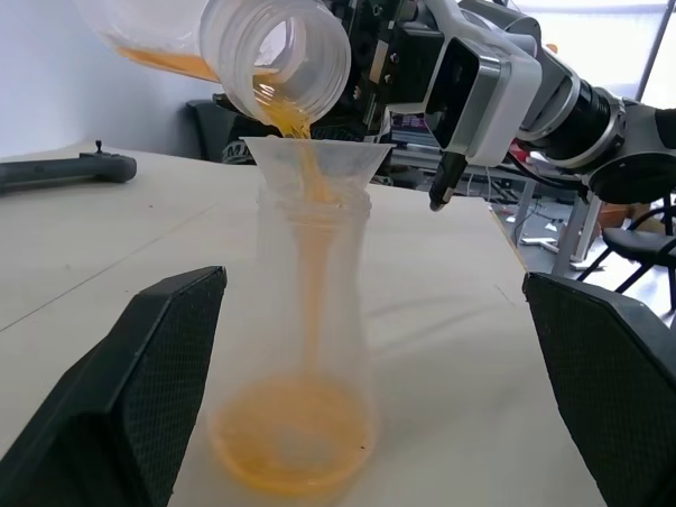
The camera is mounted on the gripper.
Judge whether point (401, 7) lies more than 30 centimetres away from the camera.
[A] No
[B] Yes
A
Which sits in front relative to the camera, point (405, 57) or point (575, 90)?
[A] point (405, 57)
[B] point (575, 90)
A
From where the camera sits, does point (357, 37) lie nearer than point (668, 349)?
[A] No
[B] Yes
A
